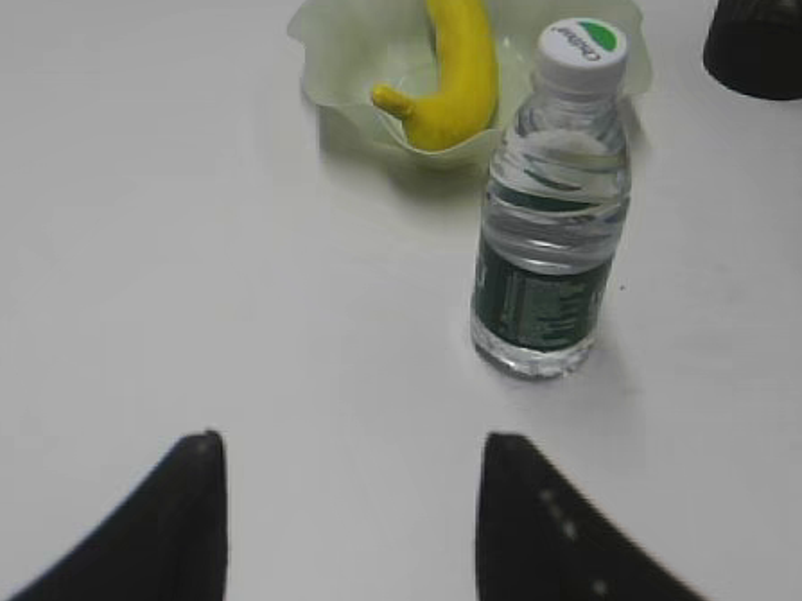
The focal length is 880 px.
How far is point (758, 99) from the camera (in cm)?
55.5
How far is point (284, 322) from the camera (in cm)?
44.9
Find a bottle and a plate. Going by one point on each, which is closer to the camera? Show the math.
Bottle: at (546, 221), depth ~ 34.1 cm
Plate: at (348, 24), depth ~ 57.1 cm
Compare the depths: 34.1 < 57.1
Closer to the camera: bottle
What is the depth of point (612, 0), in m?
0.542
